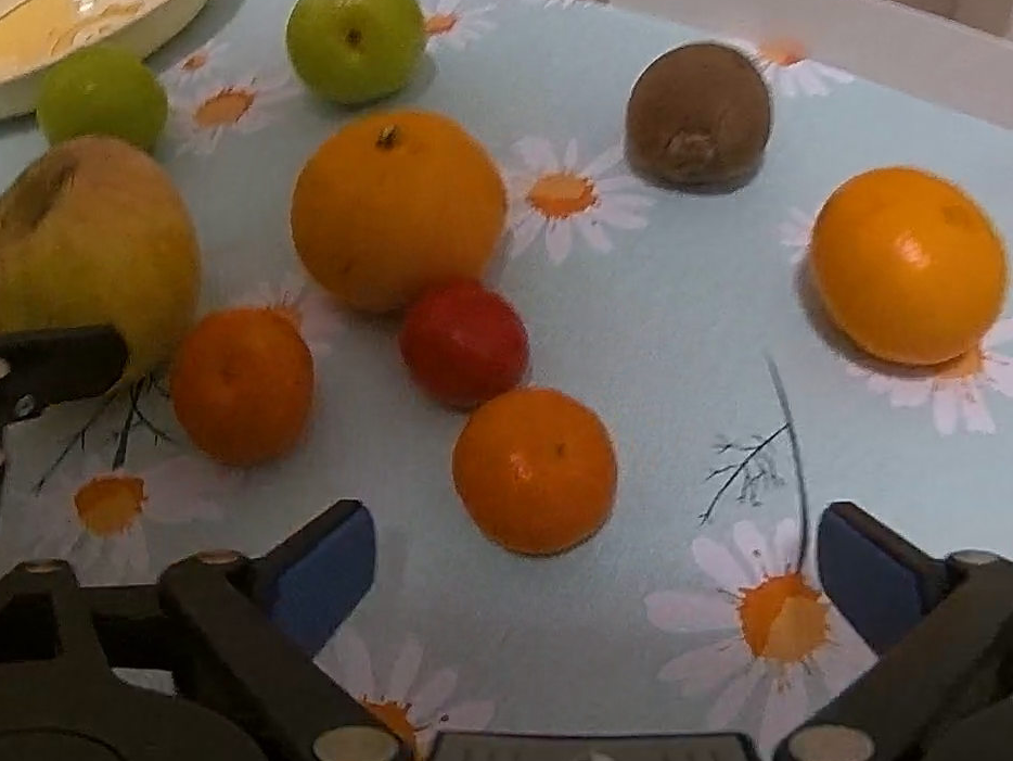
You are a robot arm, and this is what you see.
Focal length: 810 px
If a marble started at the kiwi and rolled straight toward the left edge of the photo, would it cross the photo's centre line?
(A) no
(B) yes
-> (B) yes
After a horizontal flip (left swapped with right), which half of the image would the kiwi be in, right or left?
(A) left
(B) right
-> (A) left
